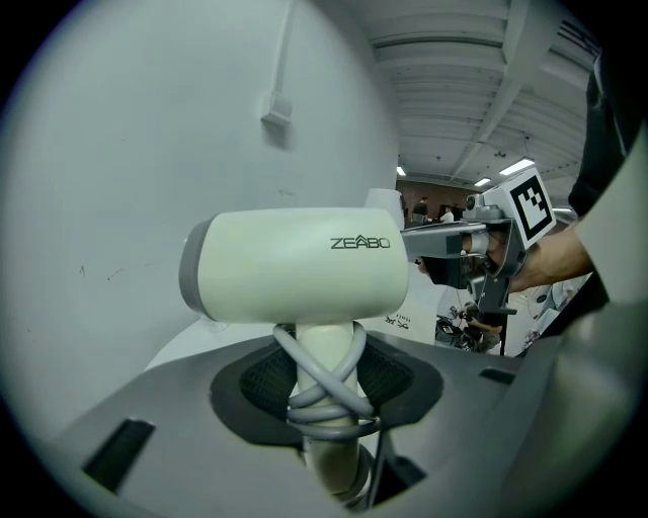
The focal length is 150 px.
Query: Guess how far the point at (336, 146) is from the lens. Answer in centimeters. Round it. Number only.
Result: 64
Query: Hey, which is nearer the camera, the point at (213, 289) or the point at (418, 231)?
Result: point at (213, 289)
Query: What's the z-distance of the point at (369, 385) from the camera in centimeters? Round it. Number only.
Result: 7
